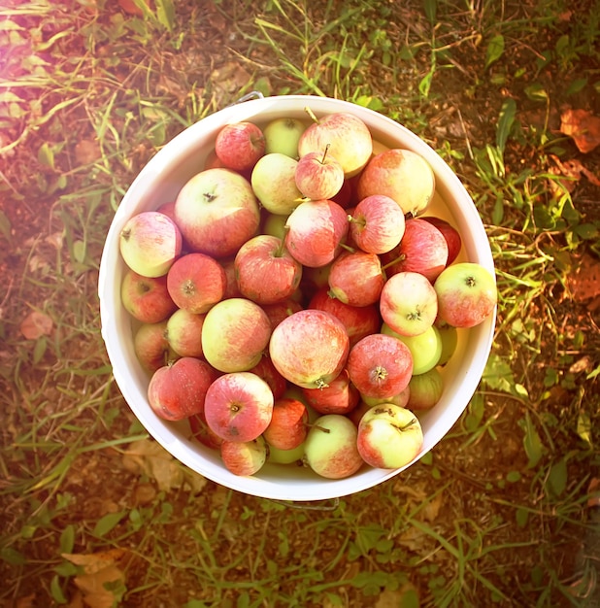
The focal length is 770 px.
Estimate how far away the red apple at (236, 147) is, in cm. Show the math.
Endpoints: (240, 122), (240, 173)
Actual size ≈ 3.8 cm
Size in the image = 173 − 122 = 51 px
Depth = focal length × actual size ÷ size in the image = 770 × 3.8 ÷ 51 = 57.4 cm
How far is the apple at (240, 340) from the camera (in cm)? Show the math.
Endpoints: (236, 298), (236, 372)
Actual size ≈ 5.2 cm
Size in the image = 372 − 298 = 74 px
Depth = focal length × actual size ÷ size in the image = 770 × 5.2 ÷ 74 = 54.1 cm
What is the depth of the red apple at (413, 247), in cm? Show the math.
Endpoints: (386, 257), (448, 257)
Actual size ≈ 4.6 cm
Size in the image = 448 − 386 = 62 px
Depth = focal length × actual size ÷ size in the image = 770 × 4.6 ÷ 62 = 57.1 cm
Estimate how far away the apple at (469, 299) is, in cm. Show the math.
Endpoints: (465, 263), (465, 328)
Actual size ≈ 4.7 cm
Size in the image = 328 − 263 = 65 px
Depth = focal length × actual size ÷ size in the image = 770 × 4.7 ÷ 65 = 55.7 cm
